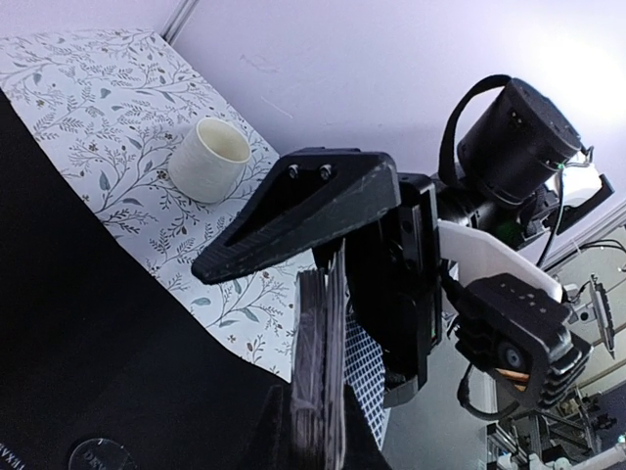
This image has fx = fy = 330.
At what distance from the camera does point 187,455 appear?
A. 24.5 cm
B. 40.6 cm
A

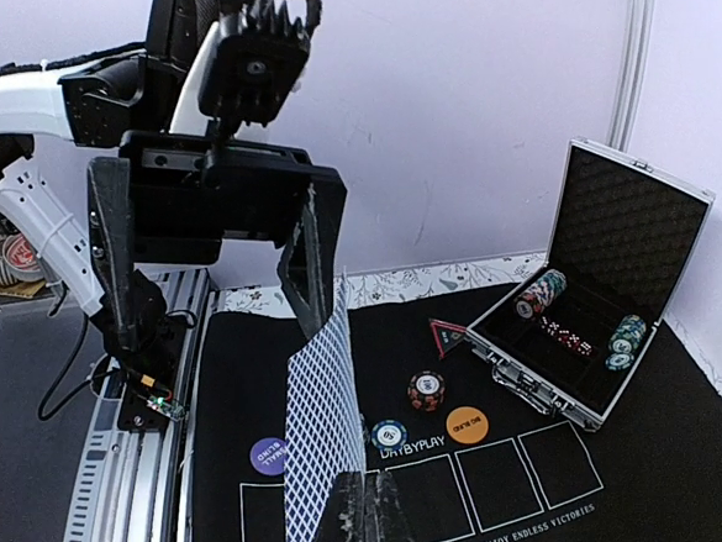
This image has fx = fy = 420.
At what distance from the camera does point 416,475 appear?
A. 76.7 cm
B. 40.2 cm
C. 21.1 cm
B

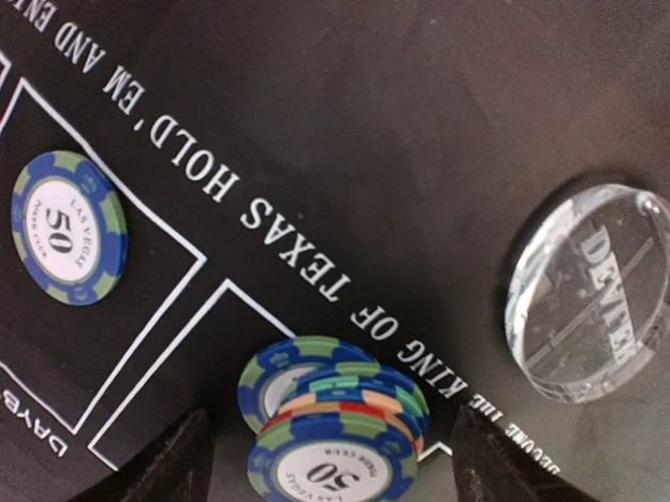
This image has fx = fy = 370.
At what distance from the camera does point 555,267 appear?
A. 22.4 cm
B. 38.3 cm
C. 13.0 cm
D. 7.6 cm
D

